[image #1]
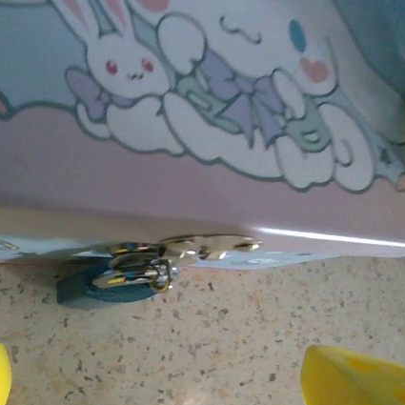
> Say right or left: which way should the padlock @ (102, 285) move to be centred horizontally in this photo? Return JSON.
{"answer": "right"}
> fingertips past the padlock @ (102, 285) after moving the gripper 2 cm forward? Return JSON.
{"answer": true}
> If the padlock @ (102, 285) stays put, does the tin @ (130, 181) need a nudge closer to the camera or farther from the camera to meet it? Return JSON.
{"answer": "farther"}
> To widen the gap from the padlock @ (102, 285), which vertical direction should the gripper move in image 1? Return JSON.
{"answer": "down"}
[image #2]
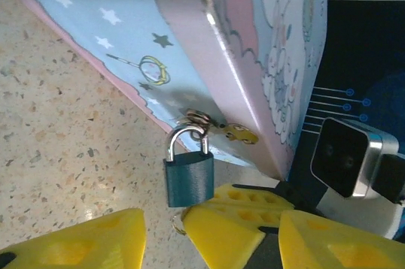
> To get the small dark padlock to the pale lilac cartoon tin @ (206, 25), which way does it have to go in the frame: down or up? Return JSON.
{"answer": "up"}
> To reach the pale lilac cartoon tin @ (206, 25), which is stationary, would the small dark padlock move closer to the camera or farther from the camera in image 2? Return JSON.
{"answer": "closer"}
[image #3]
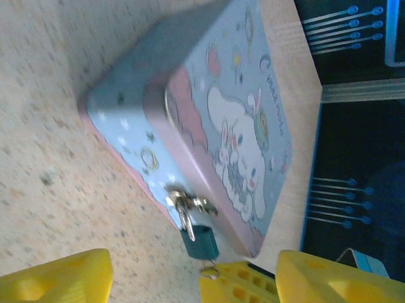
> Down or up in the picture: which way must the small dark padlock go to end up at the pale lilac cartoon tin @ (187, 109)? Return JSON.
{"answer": "up"}
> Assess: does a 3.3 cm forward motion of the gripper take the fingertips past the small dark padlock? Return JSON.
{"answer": false}
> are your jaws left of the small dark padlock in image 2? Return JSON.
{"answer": false}
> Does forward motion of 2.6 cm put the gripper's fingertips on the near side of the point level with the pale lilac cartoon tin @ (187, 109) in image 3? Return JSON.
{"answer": true}
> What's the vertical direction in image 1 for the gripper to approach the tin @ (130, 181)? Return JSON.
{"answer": "up"}
